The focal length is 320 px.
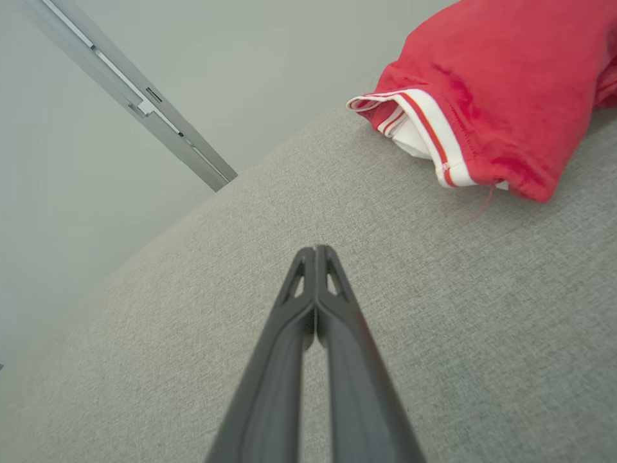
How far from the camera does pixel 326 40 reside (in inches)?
25.46

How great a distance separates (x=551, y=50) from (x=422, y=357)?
16.1 centimetres

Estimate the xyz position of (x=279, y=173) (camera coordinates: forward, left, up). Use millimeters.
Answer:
(350, 31, 64)

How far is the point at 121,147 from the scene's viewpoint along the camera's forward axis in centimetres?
68.8

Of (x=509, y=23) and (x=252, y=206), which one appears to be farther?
(x=252, y=206)

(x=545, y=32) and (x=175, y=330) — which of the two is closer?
(x=545, y=32)

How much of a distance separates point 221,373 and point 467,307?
0.521 feet

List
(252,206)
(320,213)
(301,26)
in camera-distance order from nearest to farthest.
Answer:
(320,213) → (252,206) → (301,26)

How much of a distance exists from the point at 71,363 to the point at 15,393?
0.508ft

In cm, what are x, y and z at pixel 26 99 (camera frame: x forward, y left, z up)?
(59.0, 55.1, 25.7)

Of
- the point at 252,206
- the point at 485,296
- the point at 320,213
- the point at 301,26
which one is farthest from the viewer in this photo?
the point at 301,26

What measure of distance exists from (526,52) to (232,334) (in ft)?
0.80

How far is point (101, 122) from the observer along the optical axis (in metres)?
0.65

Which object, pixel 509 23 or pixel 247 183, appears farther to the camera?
pixel 247 183

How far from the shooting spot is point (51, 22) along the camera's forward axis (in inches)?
20.93

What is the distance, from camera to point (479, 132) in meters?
0.17

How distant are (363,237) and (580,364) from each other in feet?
0.42

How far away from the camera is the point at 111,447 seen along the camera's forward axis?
22.8 centimetres

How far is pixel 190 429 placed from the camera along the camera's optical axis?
19.9 centimetres

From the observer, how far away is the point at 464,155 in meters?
0.17

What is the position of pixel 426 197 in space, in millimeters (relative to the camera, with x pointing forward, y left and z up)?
(208, -77, 22)

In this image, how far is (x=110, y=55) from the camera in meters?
0.59

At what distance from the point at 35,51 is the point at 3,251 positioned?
51.7 centimetres
